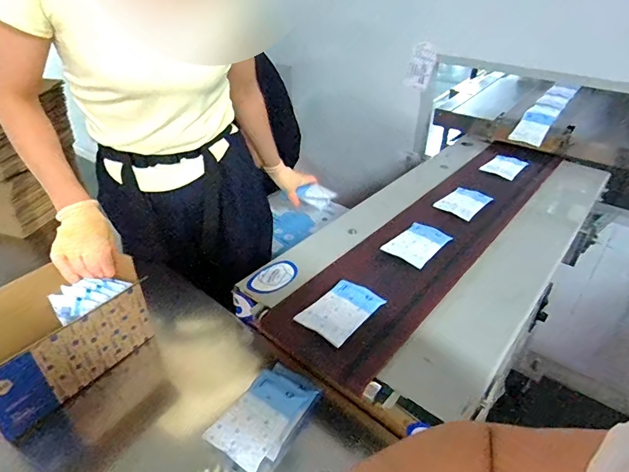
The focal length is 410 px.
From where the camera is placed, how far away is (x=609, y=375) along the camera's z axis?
1.532 m

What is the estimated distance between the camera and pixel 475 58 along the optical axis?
123.7 centimetres

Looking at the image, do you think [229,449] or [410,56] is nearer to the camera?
[229,449]

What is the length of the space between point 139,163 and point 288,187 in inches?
16.77

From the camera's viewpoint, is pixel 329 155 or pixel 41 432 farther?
pixel 329 155

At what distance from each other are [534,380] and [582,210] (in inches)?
24.41

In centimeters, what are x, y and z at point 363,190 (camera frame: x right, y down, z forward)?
(21.0, -19.5, 176.0)

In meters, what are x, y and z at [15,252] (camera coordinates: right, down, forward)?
(-0.758, 0.042, 1.041)

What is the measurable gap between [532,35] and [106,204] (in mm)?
1046

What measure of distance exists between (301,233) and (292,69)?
0.617 m

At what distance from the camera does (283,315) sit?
2.229 feet

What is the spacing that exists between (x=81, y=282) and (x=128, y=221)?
20.6cm

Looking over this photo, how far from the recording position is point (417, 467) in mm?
404

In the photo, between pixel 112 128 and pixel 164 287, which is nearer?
pixel 112 128

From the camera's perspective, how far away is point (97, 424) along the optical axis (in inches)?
26.10

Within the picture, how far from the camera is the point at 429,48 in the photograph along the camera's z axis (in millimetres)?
1273

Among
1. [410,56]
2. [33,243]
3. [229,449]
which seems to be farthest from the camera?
[410,56]

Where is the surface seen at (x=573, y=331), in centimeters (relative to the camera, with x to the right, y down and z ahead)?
(95.3, 35.2, 151.2)

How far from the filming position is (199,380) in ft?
3.141

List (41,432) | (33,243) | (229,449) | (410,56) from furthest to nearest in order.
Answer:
1. (410,56)
2. (33,243)
3. (41,432)
4. (229,449)

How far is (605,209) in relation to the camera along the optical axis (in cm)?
123.0

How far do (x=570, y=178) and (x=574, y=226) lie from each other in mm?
195

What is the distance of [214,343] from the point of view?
3.205 feet
